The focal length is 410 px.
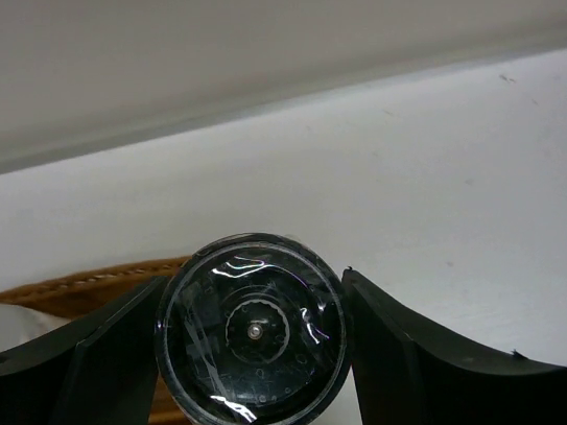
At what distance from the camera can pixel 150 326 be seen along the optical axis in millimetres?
120

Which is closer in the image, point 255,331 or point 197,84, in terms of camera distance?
point 255,331

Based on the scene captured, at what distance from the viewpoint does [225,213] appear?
0.438 m

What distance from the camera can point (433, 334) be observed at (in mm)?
87

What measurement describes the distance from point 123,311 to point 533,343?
354 millimetres

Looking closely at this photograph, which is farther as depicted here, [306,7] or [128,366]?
[306,7]

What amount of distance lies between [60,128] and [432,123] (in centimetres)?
44.1

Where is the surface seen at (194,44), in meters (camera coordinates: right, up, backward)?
(-0.090, 0.169, -0.415)

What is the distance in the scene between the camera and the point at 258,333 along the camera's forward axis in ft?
0.399

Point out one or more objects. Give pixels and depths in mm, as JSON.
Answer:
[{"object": "jar", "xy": [252, 335], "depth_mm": 122}]

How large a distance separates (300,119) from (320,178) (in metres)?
0.082

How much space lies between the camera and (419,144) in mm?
439

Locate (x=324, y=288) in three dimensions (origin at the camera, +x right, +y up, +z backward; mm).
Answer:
(12, -23, -125)

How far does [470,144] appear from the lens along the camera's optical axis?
43.0cm

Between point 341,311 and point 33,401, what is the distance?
8.4cm

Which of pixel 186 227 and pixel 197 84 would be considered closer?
pixel 186 227

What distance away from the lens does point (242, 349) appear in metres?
0.121

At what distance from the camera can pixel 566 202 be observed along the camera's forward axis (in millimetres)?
390
